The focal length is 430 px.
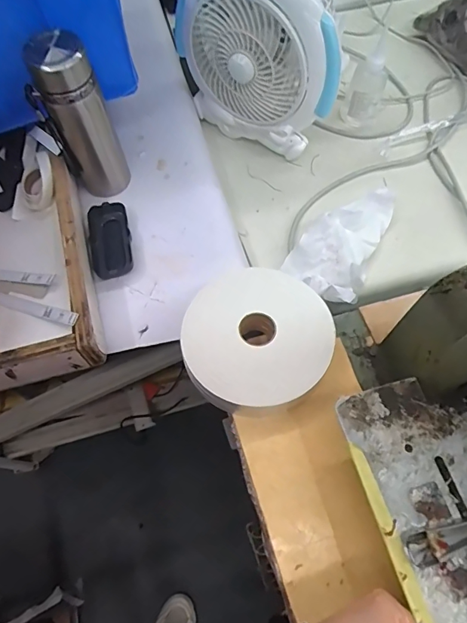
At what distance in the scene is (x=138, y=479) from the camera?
125.3cm

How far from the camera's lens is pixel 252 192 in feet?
2.270

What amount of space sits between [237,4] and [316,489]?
1.920ft

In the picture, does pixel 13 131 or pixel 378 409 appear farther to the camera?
pixel 13 131

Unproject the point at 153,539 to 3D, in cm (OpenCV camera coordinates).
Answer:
(-21.6, 61.4, 116.5)

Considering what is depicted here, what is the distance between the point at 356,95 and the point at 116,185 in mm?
422

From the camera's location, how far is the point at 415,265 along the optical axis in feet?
2.105

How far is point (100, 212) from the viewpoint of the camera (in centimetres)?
58.1

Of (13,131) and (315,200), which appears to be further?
(315,200)

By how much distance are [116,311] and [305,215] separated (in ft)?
1.080

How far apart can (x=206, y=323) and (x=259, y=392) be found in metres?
0.094

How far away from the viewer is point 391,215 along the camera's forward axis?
0.659 meters

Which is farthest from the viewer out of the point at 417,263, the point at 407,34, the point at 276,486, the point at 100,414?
the point at 100,414

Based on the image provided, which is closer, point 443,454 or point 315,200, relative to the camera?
point 443,454

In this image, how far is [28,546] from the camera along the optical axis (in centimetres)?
116.9

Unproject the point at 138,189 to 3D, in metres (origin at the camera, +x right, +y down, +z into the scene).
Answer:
(-0.137, -0.175, 0.624)

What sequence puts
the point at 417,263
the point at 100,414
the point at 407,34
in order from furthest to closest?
the point at 100,414, the point at 407,34, the point at 417,263

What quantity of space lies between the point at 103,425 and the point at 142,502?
33.1 centimetres

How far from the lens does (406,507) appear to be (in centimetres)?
35.9

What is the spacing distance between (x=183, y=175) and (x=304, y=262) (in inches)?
8.71

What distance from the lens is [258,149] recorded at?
734 mm

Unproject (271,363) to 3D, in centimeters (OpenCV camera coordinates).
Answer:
(4.0, 5.5, 45.9)

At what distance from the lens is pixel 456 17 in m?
0.784
